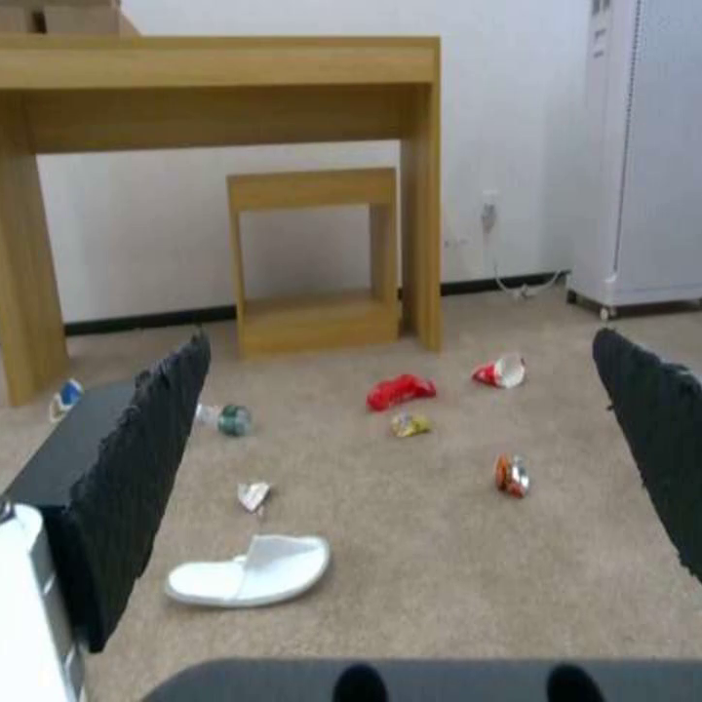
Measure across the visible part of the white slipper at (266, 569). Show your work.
True size ≈ 26.5 cm
Opposite edges: (166, 584), (329, 561)
Size in pixels = √((329 − 166)² + (584 − 561)²) = 165 px
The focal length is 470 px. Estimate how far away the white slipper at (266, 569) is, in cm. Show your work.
Distance from the camera = focal length × true size ÷ size in pixels = 470 × 26.5 ÷ 165 = 75.5 cm
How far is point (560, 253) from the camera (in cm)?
239.7
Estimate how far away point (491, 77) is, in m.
2.15
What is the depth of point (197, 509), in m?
0.95
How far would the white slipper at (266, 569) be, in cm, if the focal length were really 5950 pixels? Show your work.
Distance from the camera = focal length × true size ÷ size in pixels = 5950 × 26.5 ÷ 165 = 955.6 cm
